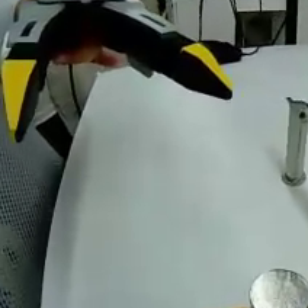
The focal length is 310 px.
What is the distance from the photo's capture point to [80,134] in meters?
0.350

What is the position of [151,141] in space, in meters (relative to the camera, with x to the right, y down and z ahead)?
(-0.002, -0.012, 0.303)

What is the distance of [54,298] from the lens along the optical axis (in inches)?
6.80

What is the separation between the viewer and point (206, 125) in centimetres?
30.8

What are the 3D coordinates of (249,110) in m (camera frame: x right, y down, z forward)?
(0.101, -0.047, 0.320)

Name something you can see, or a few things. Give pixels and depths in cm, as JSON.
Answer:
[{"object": "metal pin", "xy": [281, 298], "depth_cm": 8.9}]

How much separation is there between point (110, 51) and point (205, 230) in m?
0.182

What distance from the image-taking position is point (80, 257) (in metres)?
0.196

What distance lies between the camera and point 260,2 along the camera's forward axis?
1.749 m

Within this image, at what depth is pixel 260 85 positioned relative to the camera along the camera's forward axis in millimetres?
379

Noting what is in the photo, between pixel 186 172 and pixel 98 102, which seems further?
pixel 98 102

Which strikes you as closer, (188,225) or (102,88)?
(188,225)

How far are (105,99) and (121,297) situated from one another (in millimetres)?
307

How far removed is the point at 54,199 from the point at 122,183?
7.3 cm

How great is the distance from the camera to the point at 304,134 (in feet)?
0.614

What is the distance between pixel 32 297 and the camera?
19.6cm

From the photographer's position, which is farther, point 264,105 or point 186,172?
point 264,105

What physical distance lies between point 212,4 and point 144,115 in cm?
168.0
